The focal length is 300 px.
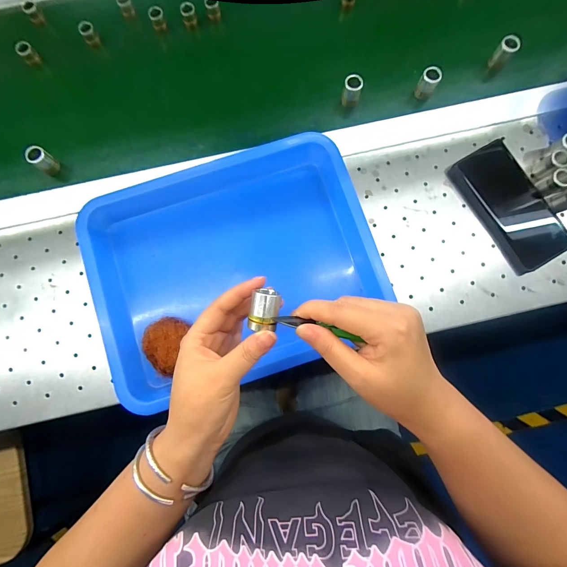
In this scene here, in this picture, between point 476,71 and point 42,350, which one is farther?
point 476,71

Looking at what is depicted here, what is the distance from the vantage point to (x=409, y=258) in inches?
14.95

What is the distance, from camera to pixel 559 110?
0.423 metres

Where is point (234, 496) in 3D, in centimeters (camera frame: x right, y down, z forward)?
(-4.1, 17.8, 24.4)

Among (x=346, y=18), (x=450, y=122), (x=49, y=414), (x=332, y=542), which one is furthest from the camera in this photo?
(x=346, y=18)

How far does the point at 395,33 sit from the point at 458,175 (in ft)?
0.815

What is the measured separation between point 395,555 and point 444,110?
503 mm

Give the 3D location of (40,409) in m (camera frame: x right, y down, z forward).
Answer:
(-0.287, 0.149, 0.343)

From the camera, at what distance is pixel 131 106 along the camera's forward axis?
0.413 metres

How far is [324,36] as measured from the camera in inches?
18.40

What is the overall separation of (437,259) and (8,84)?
2.079ft

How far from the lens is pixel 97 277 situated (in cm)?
33.9

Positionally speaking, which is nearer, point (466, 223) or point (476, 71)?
point (466, 223)

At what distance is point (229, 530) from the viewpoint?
21.2cm

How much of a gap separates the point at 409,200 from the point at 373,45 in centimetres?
26.2

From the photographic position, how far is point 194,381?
0.714 feet

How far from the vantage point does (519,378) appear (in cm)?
99.6

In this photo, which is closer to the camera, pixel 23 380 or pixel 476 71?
pixel 23 380

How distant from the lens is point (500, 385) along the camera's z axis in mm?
987

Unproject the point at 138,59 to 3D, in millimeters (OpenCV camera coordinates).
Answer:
(-209, -322, 432)

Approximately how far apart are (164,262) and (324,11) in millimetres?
451

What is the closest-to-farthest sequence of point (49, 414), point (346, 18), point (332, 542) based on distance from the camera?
point (332, 542) < point (49, 414) < point (346, 18)

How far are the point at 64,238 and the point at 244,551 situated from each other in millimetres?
388
